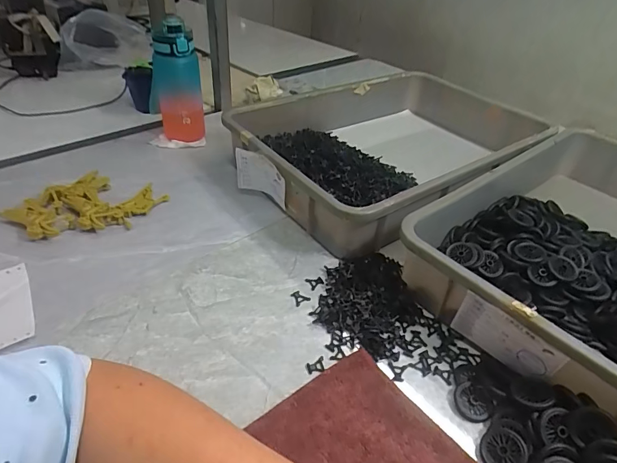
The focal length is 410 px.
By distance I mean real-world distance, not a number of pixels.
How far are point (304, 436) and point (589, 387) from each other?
26.4 centimetres

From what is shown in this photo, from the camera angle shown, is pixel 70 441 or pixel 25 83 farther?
pixel 25 83

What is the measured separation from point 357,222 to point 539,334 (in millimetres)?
230

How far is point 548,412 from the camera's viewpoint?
37.0cm

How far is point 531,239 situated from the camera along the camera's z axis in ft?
1.872

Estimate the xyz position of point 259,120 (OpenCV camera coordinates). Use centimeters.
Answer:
(-9.7, -21.9, 81.1)

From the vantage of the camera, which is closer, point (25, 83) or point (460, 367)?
point (460, 367)

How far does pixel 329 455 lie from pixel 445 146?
707 mm

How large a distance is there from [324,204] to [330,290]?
4.45 inches

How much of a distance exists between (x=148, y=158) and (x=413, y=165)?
1.707ft

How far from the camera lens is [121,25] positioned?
44.61 inches

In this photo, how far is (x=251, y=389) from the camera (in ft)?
1.371

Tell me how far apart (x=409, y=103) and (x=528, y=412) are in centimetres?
75.1

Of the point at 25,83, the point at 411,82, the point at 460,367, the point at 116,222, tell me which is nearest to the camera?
the point at 460,367

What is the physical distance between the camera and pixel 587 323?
0.495m

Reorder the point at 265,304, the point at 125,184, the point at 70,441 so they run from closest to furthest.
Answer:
the point at 70,441, the point at 265,304, the point at 125,184

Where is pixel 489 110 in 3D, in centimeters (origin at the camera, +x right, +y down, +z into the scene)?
(38.3, -25.7, 87.1)

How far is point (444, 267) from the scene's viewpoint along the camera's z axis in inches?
17.16

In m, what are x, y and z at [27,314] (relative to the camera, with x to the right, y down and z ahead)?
(-0.330, 0.098, 0.483)

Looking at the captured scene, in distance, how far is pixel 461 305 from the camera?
45.2 cm

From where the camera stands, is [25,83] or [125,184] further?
[25,83]

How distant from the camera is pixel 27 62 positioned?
1187mm

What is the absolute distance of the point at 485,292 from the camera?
0.414 metres
